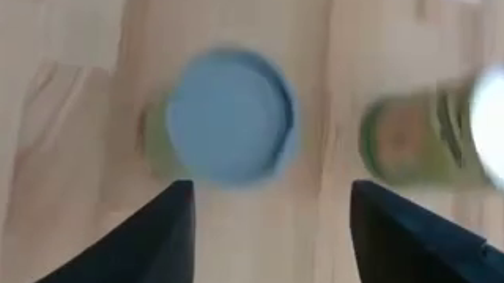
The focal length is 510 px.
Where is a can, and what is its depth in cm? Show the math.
Location: (466, 134)
Opposite edges: (461, 79), (461, 187)
Apparent size = 187 - 79 = 108 px
Physical size ~ 6.0 cm
Depth = focal length * physical size / apparent size = 510 * 6.0 / 108 = 28.3 cm
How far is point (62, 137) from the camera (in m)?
0.28
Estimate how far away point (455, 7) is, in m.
0.39
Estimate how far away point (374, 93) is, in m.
0.36
